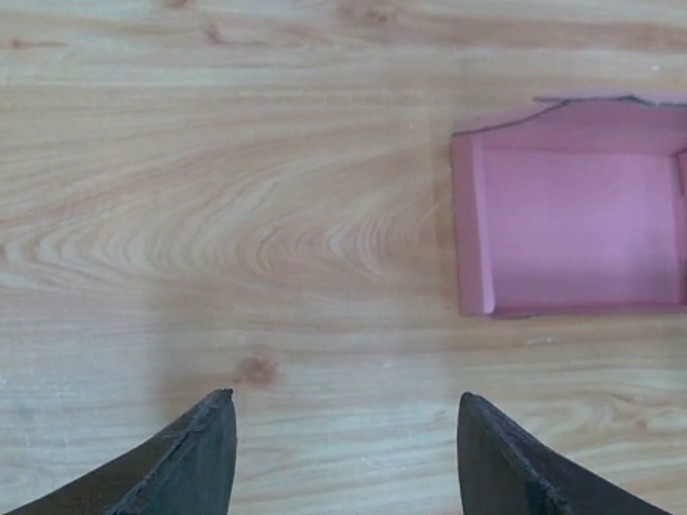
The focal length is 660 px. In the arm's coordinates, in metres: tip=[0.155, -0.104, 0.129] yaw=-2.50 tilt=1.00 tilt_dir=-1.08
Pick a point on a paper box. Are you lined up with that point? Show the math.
Paper box: at (593, 224)
Where the gripper would land if lowered straight down: (276, 397)
Error right in the image ≈ 0.149 m
Error up in the image ≈ 0.083 m
Image right, in the arm's axes = (cos(yaw), sin(yaw)) = (cos(-2.50), sin(-2.50)) = (-0.801, -0.598)
Image up, in the arm's axes = (-sin(yaw), cos(yaw)) = (0.598, -0.801)
Move = error right * image right + error up * image up = 0.149 * (-0.801, -0.598) + 0.083 * (0.598, -0.801) = (-0.070, -0.156) m
Target = tip + move = (0.155, -0.104) + (-0.070, -0.156) = (0.085, -0.260) m
Distance to move = sqrt((-0.070)^2 + (-0.156)^2) = 0.171 m
Lined up (within 0.02 m)? 0.171 >= 0.02, so no
